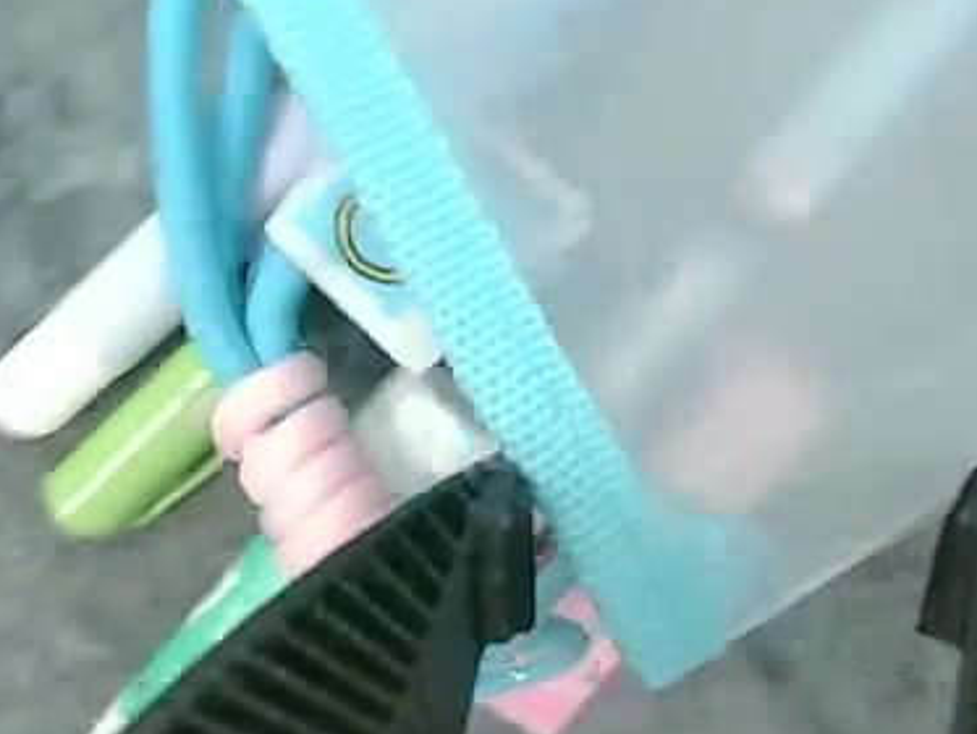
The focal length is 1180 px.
> What's the end-to-end length of the green marker @ <129, 436>? Round it.
~0.03m
> Estimate depth: the pouch @ <941, 69>. Round it.
~0.16m
> From where this photo was taken, how far away is the green marker @ <129, 436>? Round it.
~0.15m
